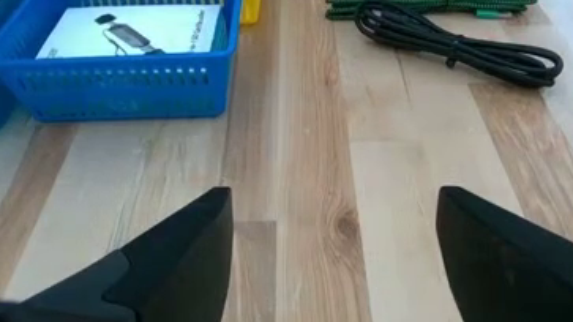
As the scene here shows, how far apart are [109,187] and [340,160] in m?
0.137

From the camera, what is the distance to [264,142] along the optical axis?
0.324 metres

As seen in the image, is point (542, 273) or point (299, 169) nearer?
point (542, 273)

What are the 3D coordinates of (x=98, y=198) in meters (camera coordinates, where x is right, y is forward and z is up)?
(-0.108, 0.298, -0.021)

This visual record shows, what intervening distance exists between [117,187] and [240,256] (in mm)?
91

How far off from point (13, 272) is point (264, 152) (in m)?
0.149

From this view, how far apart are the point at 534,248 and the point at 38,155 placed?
315mm

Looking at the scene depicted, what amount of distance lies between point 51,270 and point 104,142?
9.4 cm

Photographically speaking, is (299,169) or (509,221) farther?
(299,169)

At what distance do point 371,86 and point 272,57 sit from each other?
3.20 inches

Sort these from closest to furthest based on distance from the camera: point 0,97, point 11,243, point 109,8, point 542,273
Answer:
point 542,273
point 11,243
point 0,97
point 109,8

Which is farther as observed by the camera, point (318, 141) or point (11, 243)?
point (318, 141)

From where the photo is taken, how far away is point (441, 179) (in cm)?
29.6

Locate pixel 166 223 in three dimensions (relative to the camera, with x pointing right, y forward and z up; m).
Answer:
(-0.020, 0.088, -0.010)

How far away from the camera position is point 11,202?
0.975ft

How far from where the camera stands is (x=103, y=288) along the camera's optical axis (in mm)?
66

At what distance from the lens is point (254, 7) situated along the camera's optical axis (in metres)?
0.414

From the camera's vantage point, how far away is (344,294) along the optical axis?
0.249 m

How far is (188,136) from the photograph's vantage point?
1.084 feet

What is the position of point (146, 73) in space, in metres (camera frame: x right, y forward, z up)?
(-0.084, 0.305, 0.053)

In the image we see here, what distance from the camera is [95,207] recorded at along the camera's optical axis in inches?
11.53

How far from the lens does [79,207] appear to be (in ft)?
0.963

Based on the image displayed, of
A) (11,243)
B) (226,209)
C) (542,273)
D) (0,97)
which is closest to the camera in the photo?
(542,273)
